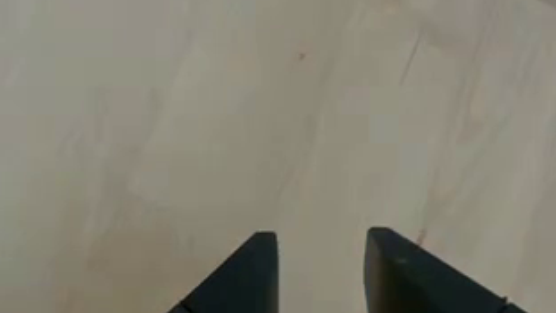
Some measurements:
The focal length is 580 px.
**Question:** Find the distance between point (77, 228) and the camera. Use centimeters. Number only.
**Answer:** 16.7

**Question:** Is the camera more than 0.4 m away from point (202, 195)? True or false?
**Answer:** false

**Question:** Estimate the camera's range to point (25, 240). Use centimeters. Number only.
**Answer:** 16.2

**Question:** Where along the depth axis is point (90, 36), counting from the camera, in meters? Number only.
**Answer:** 0.177

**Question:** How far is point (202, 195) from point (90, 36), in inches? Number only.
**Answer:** 2.4

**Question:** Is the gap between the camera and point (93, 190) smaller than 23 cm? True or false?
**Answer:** true

